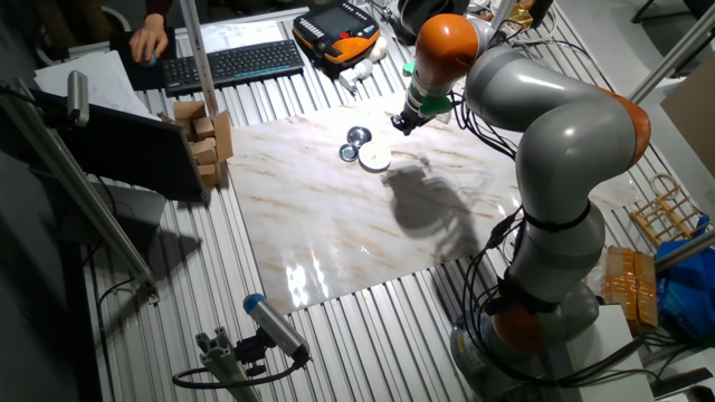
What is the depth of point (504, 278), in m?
0.98
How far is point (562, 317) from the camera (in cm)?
95.1
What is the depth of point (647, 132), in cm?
77.9
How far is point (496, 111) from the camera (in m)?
0.90
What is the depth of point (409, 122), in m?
1.34
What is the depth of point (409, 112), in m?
1.28
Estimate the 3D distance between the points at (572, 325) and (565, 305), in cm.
3.9
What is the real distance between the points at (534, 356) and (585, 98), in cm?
50.0
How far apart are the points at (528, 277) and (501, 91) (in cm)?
34.0
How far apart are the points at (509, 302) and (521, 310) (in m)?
0.03
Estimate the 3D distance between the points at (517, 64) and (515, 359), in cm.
56.4
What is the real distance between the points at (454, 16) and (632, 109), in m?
0.41
